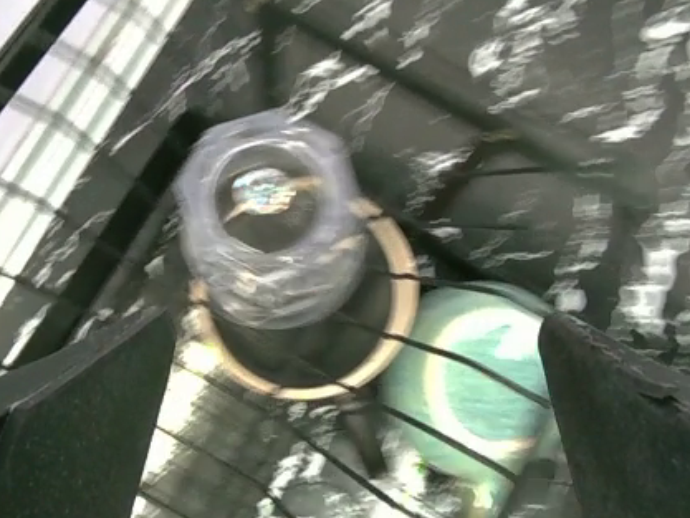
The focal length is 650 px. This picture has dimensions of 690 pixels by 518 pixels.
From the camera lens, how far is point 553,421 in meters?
0.331

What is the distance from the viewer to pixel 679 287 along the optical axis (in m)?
0.459

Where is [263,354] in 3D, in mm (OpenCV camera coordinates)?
(-37, 43, 295)

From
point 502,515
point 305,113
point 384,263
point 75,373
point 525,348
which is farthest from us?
point 305,113

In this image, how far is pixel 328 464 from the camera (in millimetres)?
423

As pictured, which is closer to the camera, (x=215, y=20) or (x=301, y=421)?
(x=301, y=421)

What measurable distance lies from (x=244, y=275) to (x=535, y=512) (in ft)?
1.084

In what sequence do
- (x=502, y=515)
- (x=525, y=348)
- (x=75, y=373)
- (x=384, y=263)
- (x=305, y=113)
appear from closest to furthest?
(x=75, y=373)
(x=384, y=263)
(x=525, y=348)
(x=502, y=515)
(x=305, y=113)

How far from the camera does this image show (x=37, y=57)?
0.202m

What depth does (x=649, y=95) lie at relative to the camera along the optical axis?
0.483 m

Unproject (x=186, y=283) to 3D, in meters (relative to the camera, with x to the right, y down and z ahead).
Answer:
(-0.106, 0.016, 0.436)

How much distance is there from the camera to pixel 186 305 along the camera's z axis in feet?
1.422

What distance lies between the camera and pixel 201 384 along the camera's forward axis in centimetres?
42.6

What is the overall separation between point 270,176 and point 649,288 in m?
0.367

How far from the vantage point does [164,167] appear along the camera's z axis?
44.7 cm

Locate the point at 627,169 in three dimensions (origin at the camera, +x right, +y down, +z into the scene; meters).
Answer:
(0.211, -0.067, 0.471)

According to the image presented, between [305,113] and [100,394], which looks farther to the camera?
[305,113]

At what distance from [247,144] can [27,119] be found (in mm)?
333

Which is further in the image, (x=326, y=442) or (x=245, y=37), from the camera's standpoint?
(x=245, y=37)

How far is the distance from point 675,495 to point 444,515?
0.362m

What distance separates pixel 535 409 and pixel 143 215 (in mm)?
282

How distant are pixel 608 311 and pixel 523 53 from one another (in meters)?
0.202

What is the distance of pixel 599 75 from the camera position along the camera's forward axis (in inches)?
19.00
